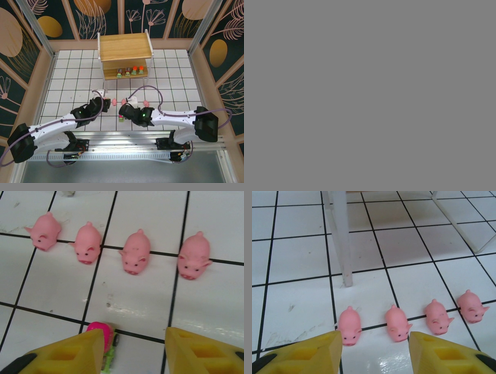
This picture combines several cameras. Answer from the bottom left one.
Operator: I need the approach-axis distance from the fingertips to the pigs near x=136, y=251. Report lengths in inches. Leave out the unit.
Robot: 4.1
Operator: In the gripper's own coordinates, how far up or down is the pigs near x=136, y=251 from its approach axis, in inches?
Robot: up: 0.7
